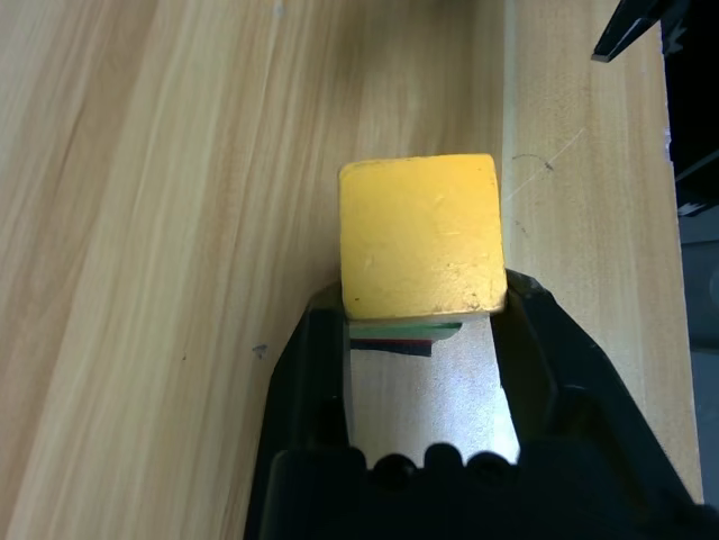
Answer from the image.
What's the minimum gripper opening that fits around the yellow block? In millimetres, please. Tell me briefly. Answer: Around 39 millimetres, I'd say.
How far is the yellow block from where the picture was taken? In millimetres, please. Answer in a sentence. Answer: That's 109 millimetres.
